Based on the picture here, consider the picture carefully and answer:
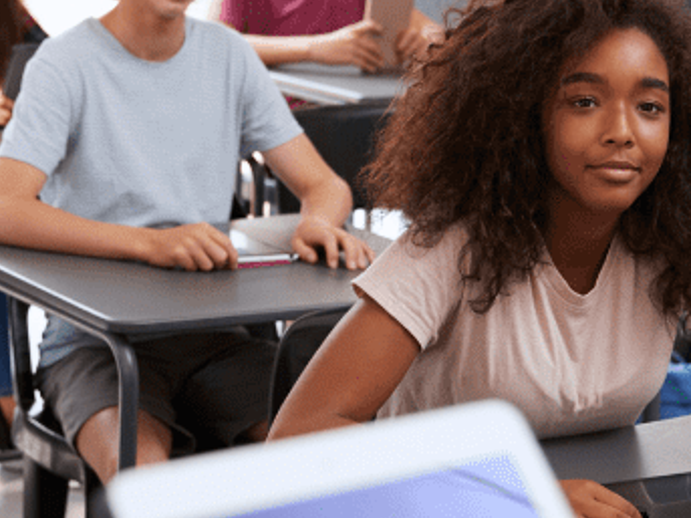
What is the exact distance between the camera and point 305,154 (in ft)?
11.1

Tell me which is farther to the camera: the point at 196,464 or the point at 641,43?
the point at 641,43

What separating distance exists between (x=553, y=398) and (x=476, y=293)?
0.52ft

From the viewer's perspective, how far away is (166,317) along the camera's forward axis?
2626mm

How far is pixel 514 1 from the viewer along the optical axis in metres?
2.24

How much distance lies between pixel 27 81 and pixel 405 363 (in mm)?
1197

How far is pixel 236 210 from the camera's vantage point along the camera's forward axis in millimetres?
4089

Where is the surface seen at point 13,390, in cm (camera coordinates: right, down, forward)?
(-54, 21, 323)

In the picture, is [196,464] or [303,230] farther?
[303,230]

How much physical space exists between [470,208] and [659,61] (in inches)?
10.4

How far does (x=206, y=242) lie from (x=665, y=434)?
0.87 m

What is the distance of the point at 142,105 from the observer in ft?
10.6

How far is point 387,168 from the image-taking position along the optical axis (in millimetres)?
2337

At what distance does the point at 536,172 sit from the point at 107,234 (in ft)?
3.02

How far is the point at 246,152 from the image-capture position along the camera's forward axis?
11.5ft

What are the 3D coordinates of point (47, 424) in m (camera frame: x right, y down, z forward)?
(-0.45, 0.25, 2.96)

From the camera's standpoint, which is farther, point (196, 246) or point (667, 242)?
point (196, 246)

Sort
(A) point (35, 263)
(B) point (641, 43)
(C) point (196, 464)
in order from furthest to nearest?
(A) point (35, 263), (B) point (641, 43), (C) point (196, 464)

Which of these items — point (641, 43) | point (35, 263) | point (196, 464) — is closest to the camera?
point (196, 464)

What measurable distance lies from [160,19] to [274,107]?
27cm

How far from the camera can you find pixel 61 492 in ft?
10.2

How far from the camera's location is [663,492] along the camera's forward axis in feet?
6.47

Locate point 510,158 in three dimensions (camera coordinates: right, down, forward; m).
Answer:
(0.18, -0.11, 2.19)
